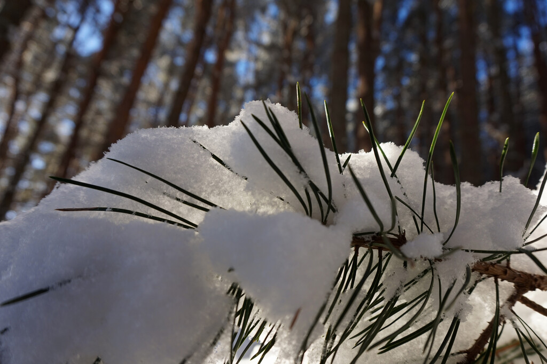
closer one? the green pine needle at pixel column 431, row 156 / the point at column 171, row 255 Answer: point at column 171, row 255
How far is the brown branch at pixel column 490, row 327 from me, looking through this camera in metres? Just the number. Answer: 0.151
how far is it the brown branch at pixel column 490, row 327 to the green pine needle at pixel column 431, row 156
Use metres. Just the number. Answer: 0.073
